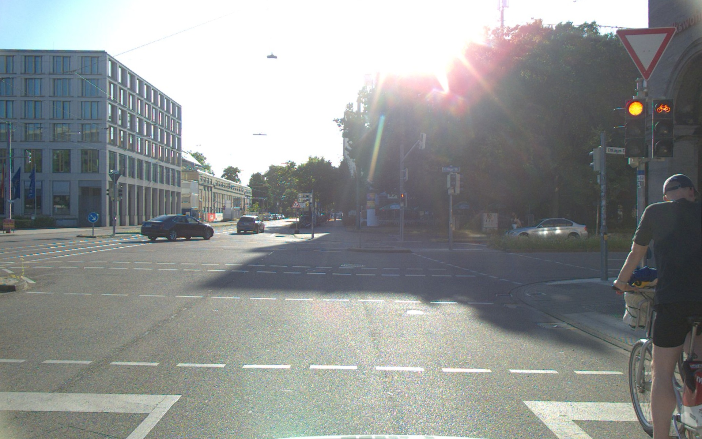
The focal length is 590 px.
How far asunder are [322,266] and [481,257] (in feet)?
21.7

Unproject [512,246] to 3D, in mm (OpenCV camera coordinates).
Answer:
(6457, 1186, 24517)

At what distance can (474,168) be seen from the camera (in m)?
42.9

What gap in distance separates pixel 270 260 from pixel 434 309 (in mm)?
10642

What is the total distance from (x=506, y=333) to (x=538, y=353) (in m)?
1.33

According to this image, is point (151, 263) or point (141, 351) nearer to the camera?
point (141, 351)

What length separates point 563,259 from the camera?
21.1 metres

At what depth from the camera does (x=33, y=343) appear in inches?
281

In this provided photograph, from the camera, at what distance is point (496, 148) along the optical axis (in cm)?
4167

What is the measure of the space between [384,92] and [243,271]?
35.9 meters

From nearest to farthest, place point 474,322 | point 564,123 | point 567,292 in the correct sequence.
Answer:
point 474,322, point 567,292, point 564,123

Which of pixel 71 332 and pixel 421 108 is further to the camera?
pixel 421 108

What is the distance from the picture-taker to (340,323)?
28.8ft

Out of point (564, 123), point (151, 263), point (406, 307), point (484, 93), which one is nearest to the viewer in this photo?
point (406, 307)

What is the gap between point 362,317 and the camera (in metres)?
9.35

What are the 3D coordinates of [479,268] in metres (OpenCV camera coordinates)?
(3.80, 1.55, 18.26)

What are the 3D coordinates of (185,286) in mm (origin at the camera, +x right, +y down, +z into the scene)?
(-3685, 1457, 12735)

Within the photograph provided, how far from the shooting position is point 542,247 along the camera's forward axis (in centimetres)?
2455

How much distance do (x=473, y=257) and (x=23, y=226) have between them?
6233 centimetres

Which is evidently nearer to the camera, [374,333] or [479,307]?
[374,333]

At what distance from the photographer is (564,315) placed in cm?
986

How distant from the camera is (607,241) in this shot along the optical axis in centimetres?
2466

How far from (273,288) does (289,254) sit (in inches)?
393
